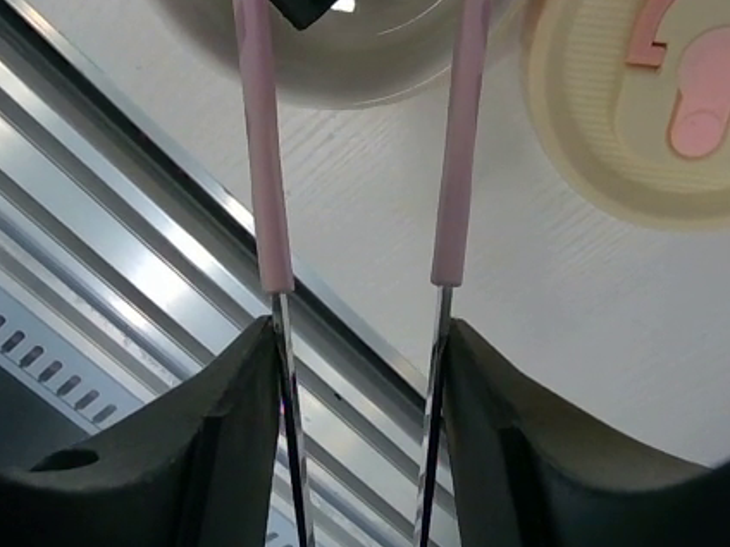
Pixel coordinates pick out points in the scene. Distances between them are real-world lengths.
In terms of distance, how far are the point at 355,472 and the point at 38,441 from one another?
0.164m

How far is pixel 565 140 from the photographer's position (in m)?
0.220

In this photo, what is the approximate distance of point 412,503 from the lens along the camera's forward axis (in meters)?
0.342

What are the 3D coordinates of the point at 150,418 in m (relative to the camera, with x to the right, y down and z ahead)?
(-0.029, 0.019, 0.090)

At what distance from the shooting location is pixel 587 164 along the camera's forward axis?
22.4cm

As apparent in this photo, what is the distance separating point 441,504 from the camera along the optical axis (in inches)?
13.37

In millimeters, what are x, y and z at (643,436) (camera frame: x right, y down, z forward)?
(124, 73, 303)

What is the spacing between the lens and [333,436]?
0.324 meters

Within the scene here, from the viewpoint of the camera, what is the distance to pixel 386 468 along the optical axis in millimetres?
332

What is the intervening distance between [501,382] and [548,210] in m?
0.162

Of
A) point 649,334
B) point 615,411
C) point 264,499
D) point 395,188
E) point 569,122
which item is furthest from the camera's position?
point 615,411

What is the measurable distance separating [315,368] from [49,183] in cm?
13.7

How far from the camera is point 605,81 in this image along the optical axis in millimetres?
212

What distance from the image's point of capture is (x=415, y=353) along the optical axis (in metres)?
0.294

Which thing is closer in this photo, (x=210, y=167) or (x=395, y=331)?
(x=210, y=167)

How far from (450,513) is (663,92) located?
8.99 inches

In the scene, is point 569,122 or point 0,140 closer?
point 569,122
